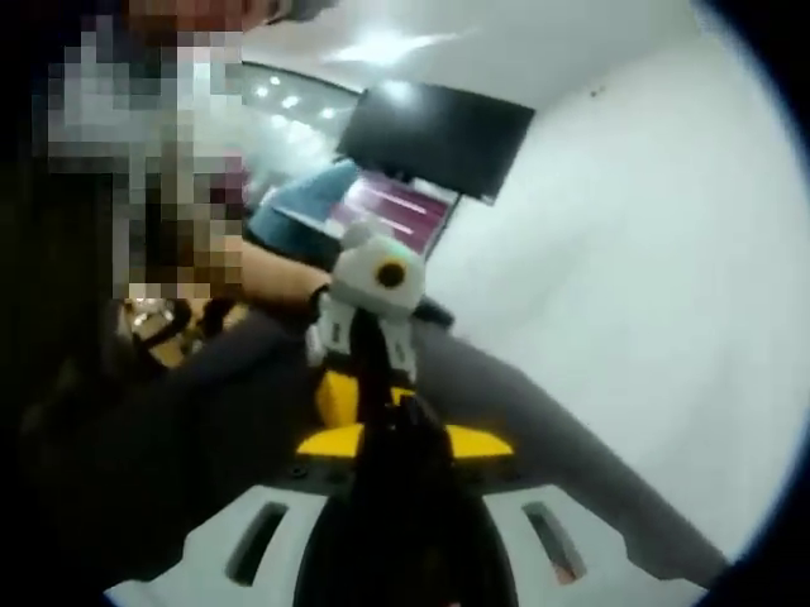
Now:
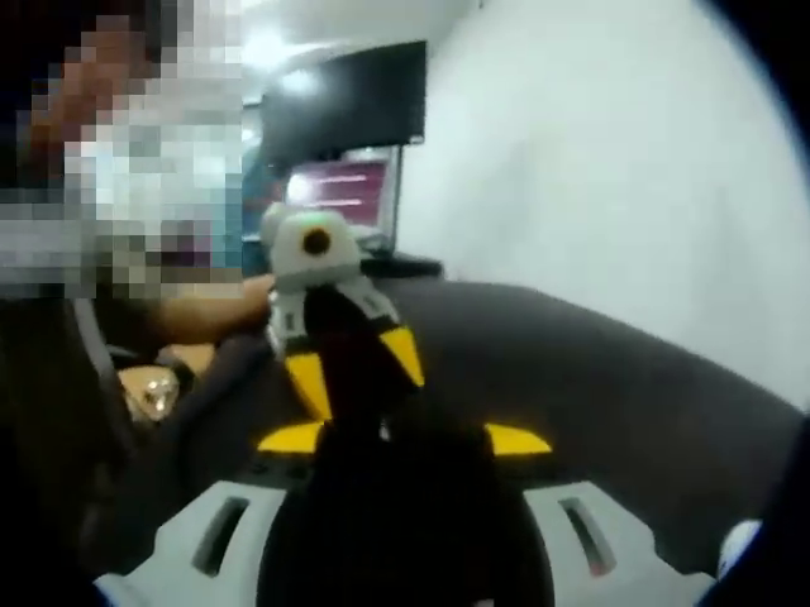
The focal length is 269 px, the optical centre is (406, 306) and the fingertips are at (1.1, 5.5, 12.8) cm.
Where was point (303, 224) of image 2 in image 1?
[389, 251]
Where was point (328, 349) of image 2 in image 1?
[360, 376]
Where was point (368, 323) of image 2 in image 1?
[389, 369]
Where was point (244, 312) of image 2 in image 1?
[286, 297]
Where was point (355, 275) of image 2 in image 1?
[403, 319]
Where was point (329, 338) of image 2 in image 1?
[363, 365]
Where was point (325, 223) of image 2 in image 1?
[408, 262]
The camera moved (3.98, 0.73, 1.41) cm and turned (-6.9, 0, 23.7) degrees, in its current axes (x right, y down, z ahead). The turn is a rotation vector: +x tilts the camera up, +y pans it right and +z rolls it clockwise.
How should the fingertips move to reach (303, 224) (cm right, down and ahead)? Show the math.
Match in image 1: (389, 251)
Lens distortion: too large to triangulate
Estimated depth: about 19.4 cm
Right of the camera: about -8.1 cm
Down from the camera: about -6.5 cm
Offset = (right, down, depth) - fingertips = (-8.1, -6.5, 19.4) - (1.1, 5.5, 12.8) = (-9.2, -12.0, 6.6) cm
Between the fingers? no
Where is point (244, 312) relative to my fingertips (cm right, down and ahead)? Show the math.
Match in image 1: (286, 297)
Lens distortion: too large to triangulate
Estimated depth: about 28.1 cm
Right of the camera: about -19.4 cm
Down from the camera: about 0.8 cm
Offset = (right, down, depth) - fingertips = (-19.4, 0.8, 28.1) - (1.1, 5.5, 12.8) = (-20.5, -4.7, 15.3) cm
Between the fingers? no
